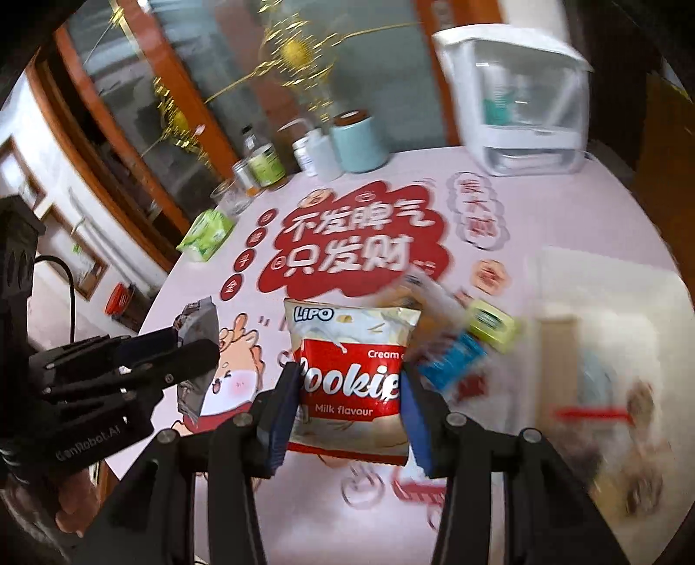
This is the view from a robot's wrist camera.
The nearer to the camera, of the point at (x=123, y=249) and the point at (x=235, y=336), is the point at (x=235, y=336).
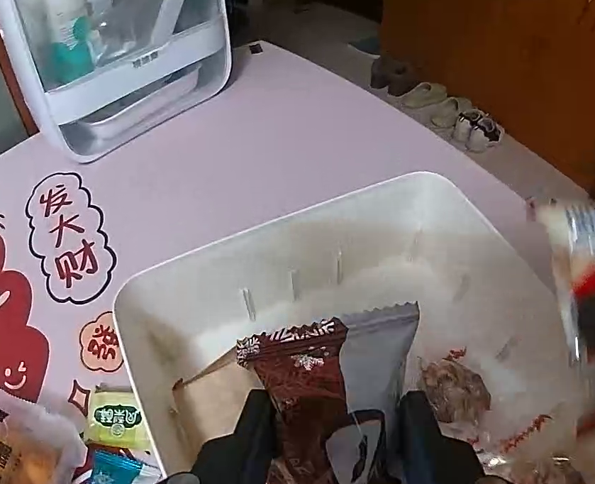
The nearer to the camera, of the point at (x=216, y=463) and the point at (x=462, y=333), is the point at (x=216, y=463).
